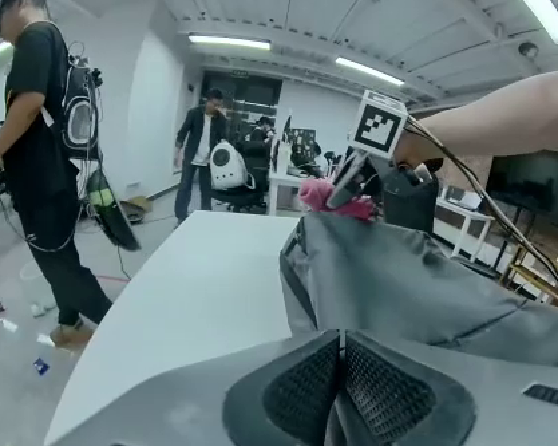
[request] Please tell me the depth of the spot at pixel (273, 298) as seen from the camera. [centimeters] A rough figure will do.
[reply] 29cm.
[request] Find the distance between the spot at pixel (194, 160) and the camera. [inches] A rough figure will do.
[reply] 86in.
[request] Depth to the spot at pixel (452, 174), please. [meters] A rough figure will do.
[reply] 2.60m.
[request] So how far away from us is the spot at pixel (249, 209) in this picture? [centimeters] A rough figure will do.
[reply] 281cm.
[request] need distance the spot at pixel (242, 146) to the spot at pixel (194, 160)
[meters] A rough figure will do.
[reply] 0.72m.
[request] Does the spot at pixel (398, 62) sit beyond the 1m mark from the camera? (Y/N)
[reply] Y.
